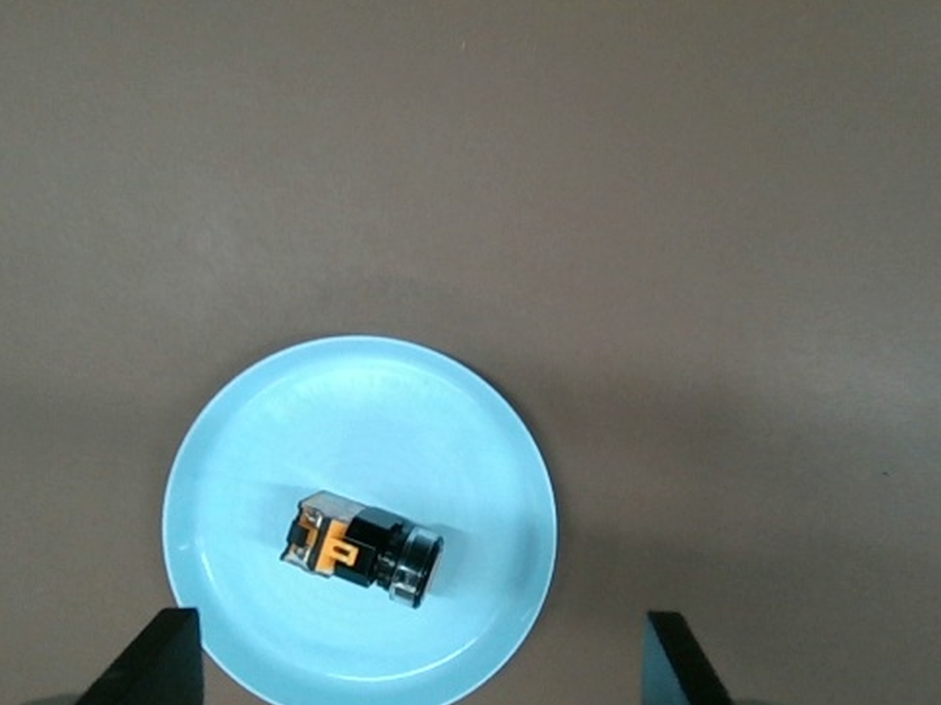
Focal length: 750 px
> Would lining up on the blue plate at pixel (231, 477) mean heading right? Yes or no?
No.
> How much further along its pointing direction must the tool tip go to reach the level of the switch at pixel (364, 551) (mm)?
Something like 167mm.
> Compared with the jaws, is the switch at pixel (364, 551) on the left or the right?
My answer: left.
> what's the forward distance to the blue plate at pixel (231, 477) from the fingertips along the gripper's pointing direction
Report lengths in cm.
The blue plate at pixel (231, 477): 20.3cm.
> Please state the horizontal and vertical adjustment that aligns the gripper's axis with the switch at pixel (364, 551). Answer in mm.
Shift 36mm to the left and 34mm down.
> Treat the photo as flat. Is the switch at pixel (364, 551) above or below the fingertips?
The switch at pixel (364, 551) appears above the fingertips in the photo.
